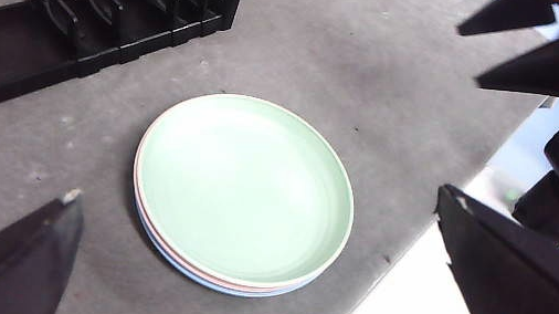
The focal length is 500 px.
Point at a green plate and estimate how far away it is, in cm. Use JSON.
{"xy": [243, 187], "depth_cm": 49.0}
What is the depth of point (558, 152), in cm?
51.9
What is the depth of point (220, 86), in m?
0.58
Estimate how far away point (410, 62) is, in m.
0.73
